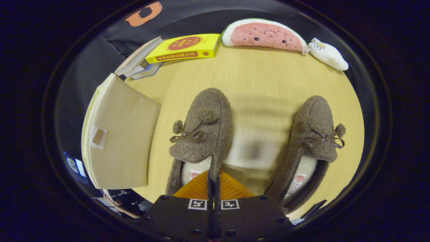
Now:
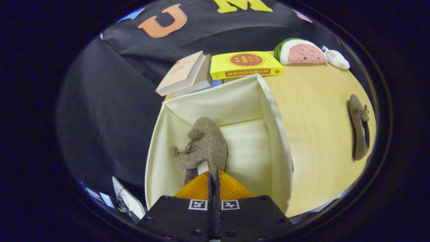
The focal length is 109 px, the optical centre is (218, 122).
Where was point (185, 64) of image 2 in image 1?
[140, 50]
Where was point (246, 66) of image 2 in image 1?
[175, 49]
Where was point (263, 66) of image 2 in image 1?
[190, 48]
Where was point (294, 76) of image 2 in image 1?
[228, 58]
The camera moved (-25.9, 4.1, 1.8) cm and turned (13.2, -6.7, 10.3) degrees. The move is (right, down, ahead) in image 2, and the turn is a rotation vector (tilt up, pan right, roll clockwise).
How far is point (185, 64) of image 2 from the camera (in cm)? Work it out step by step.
In image 1: (140, 50)
Lens distortion: too large to triangulate
Estimated depth ≈ 39.8 cm
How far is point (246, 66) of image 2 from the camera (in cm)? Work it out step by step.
In image 1: (175, 49)
Lens distortion: too large to triangulate
Estimated depth ≈ 32.1 cm
